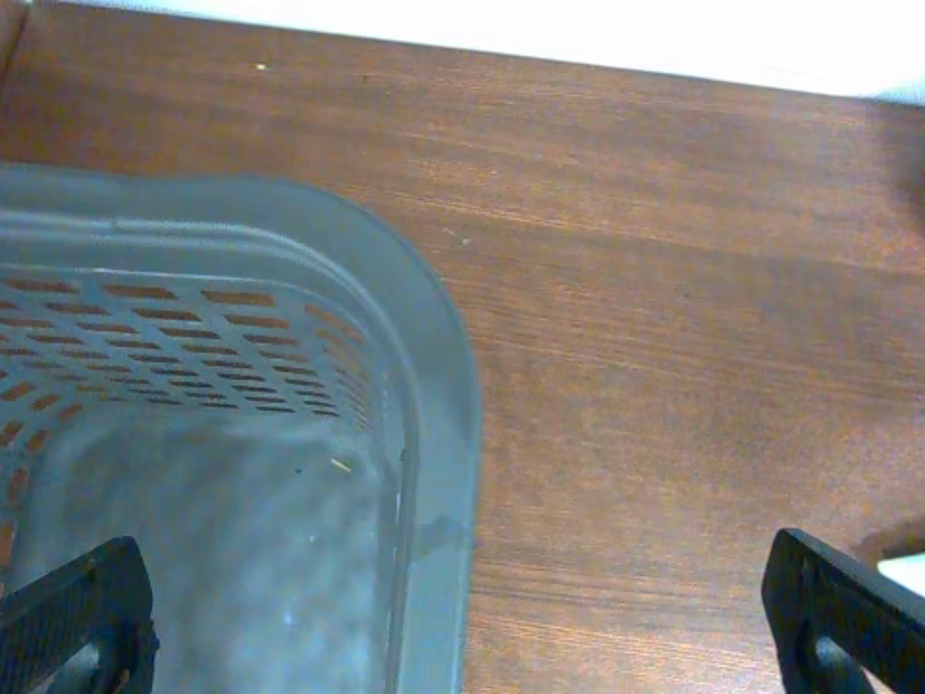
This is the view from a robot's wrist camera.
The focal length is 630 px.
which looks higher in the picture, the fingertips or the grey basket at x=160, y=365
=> In the picture, the grey basket at x=160, y=365 appears higher than the fingertips.
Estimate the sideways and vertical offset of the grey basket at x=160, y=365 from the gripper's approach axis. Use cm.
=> The in-plane displacement from the gripper axis to the grey basket at x=160, y=365 amounts to 15.4 cm to the left and 7.6 cm down.
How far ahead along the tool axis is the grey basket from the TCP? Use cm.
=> The approach-axis offset between the TCP and the grey basket is 21.2 cm.
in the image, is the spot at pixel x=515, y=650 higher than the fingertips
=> No.
